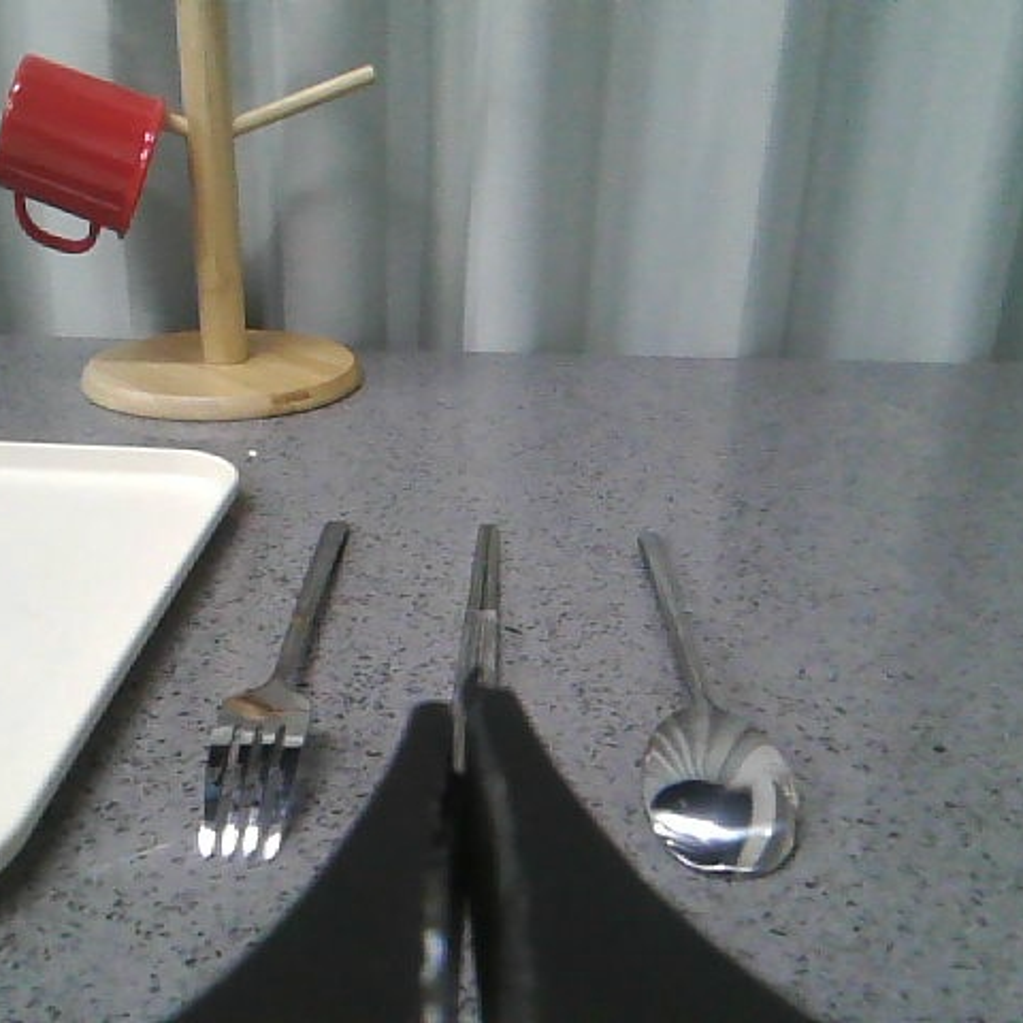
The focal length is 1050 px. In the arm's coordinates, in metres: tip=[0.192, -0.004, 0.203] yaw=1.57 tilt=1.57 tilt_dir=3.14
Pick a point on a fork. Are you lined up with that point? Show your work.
Fork: pixel (256, 740)
Going straight down, the gripper lands: below the image
Error right in the image ≈ -0.051 m
Error up in the image ≈ 0.124 m
Image right, in the arm's axes = (cos(yaw), sin(yaw)) = (cos(1.57), sin(1.57)) = (0.001, 1.000)
Image up, in the arm's axes = (-sin(yaw), cos(yaw)) = (-1.000, 0.001)
Move = error right · image right + error up · image up = -0.051 · (0.001, 1.000) + 0.124 · (-1.000, 0.001) = (-0.124, -0.051) m
New position = tip + move = (0.192, -0.004) + (-0.124, -0.051) = (0.068, -0.055) m
Length of the move = √((-0.124)² + (-0.051)²) = 0.134 m
Lined up (within 0.02 m)? 0.134 ≥ 0.02, so no
